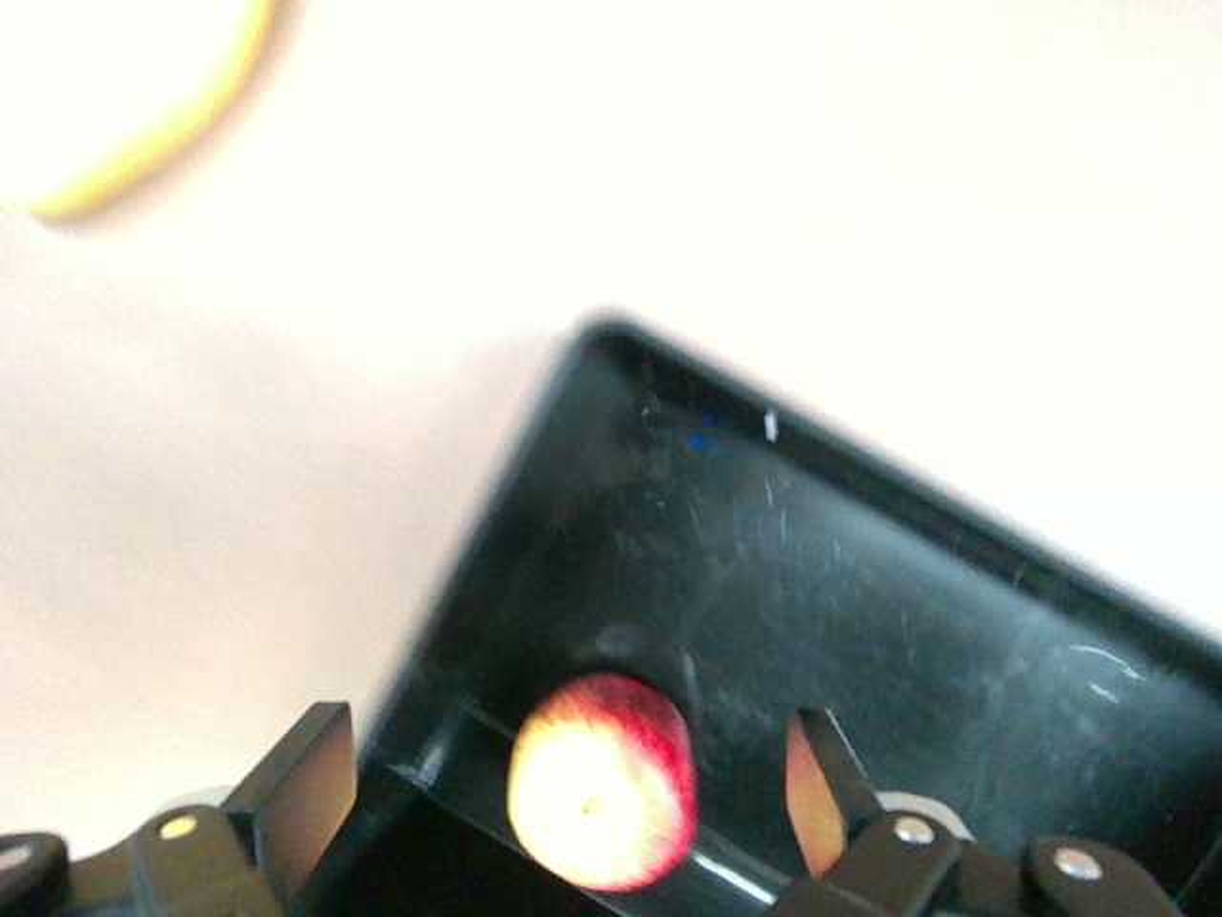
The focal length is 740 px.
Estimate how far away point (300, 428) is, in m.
0.336
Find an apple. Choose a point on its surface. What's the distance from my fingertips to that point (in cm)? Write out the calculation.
Where the fingertips would meet: at (570, 746), depth ≈ 16.4 cm
Apple: at (604, 816), depth ≈ 25.8 cm
Forward = object depth − fingertip depth = 25.8 − 16.4 = 9.4 cm
Right of the fingertips ≈ 0.6 cm
Down from the fingertips ≈ 6.0 cm
Total distance = √(forward² + right² + down²) = √(9.4² + 0.6² + 6.0²) = 11.2 cm
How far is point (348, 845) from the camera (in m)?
0.284
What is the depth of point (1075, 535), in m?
0.294
